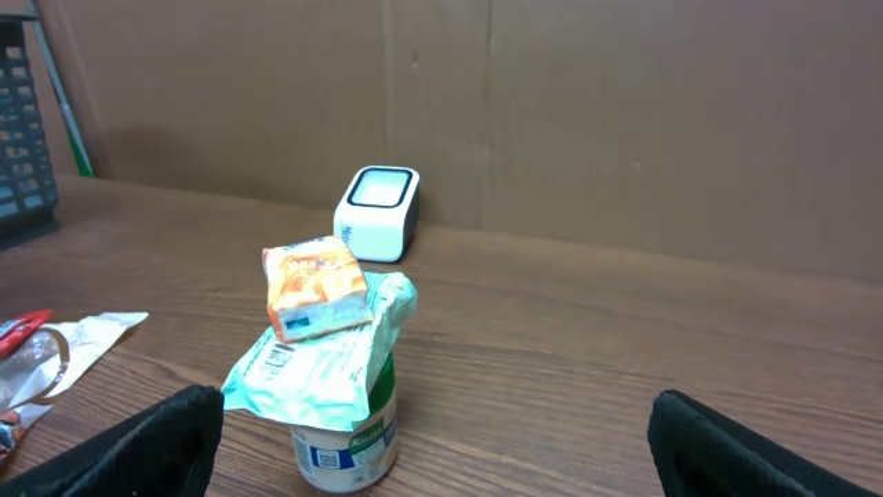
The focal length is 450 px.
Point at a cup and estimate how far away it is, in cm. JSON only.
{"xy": [344, 442], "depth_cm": 25.1}
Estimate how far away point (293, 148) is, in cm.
71.9
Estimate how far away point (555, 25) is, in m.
0.523
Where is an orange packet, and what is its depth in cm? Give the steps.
Location: (315, 287)
Edges: (267, 297), (363, 278)
Size in the image = √((363 - 267)² + (297 - 278)²) = 98 px
Physical size ≈ 5.2 cm
Distance = focal length · physical size / size in the image = 450 · 5.2 / 98 = 23.9 cm
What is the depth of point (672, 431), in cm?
8.6
